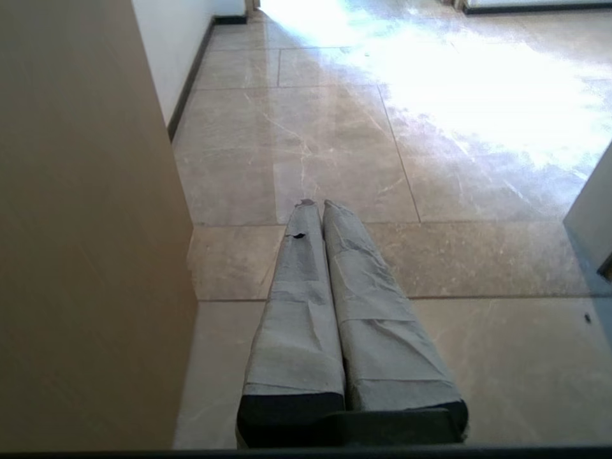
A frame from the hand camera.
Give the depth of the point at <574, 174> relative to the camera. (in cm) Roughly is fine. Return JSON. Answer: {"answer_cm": 128}
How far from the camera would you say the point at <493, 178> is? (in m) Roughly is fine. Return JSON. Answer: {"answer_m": 1.27}
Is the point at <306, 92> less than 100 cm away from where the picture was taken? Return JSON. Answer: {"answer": false}
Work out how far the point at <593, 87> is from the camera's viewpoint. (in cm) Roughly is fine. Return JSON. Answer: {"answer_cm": 168}
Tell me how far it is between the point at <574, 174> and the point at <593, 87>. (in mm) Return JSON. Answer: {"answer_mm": 652}
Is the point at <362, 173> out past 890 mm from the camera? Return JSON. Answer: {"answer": true}
